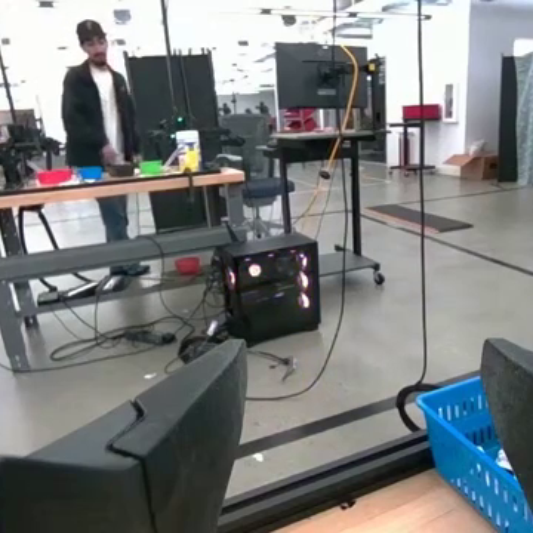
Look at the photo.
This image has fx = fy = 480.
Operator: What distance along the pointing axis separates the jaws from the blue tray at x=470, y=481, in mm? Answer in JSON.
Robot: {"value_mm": 131}
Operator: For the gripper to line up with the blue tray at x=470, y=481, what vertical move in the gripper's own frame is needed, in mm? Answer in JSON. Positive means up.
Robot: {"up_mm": -162}
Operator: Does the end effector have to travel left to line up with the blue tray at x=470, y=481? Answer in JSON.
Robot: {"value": false}
